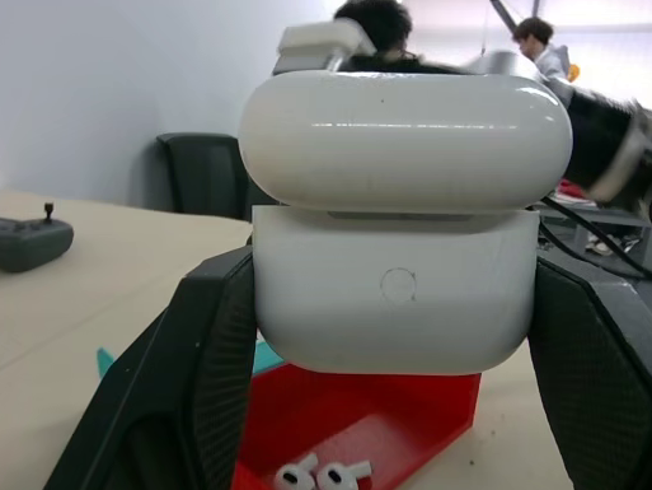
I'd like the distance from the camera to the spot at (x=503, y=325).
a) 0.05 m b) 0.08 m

b

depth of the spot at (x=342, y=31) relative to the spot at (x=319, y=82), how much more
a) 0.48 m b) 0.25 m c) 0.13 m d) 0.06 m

c

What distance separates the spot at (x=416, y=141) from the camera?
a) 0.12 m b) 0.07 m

b

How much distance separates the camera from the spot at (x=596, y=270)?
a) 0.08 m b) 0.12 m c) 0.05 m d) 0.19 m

a

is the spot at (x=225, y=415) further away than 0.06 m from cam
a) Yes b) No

a

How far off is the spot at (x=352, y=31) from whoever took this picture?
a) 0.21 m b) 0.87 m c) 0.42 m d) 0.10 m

a

